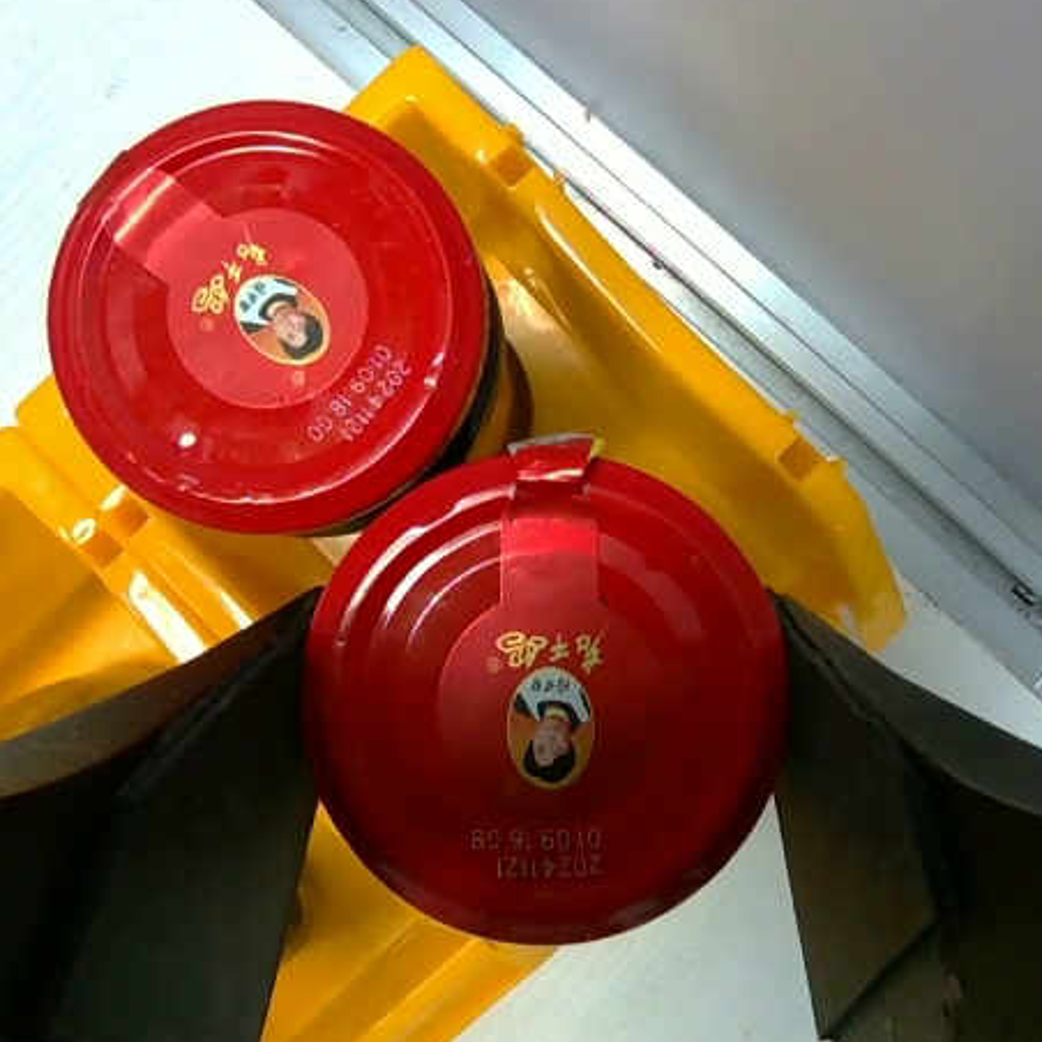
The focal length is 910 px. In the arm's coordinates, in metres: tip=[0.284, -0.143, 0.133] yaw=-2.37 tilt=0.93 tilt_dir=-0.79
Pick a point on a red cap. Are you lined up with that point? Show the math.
Red cap: at (547, 690)
Going straight down, the gripper lands at: (552, 614)
Error right in the picture: about 0.002 m
Error up in the picture: about -0.007 m
Picture right, in the arm's axes = (cos(yaw), sin(yaw)) = (cos(-2.37), sin(-2.37)) = (-0.717, -0.697)
Picture up, in the arm's axes = (-sin(yaw), cos(yaw)) = (0.697, -0.717)
Move = error right * picture right + error up * picture up = 0.002 * (-0.717, -0.697) + (-0.007) * (0.697, -0.717) = (-0.006, 0.004) m
Goal = tip + move = (0.284, -0.143) + (-0.006, 0.004) = (0.278, -0.139) m
Length of the move = sqrt((-0.006)^2 + 0.004^2) = 0.007 m
Lined up (within 0.02 m)? 0.007 < 0.02, so yes
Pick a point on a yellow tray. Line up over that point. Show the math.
Yellow tray: at (33, 591)
Going straight down, the gripper lands at: (552, 614)
Error right in the picture: about -0.140 m
Error up in the picture: about -0.001 m
Picture right, in the arm's axes = (cos(yaw), sin(yaw)) = (cos(-2.37), sin(-2.37)) = (-0.717, -0.697)
Picture up, in the arm's axes = (-sin(yaw), cos(yaw)) = (0.697, -0.717)
Move = error right * picture right + error up * picture up = -0.140 * (-0.717, -0.697) + (-0.001) * (0.697, -0.717) = (0.100, 0.098) m
Goal = tip + move = (0.284, -0.143) + (0.100, 0.098) = (0.384, -0.045) m
Length of the move = sqrt(0.100^2 + 0.098^2) = 0.140 m
Lined up before the move (within 0.02 m)? 0.140 >= 0.02, so no
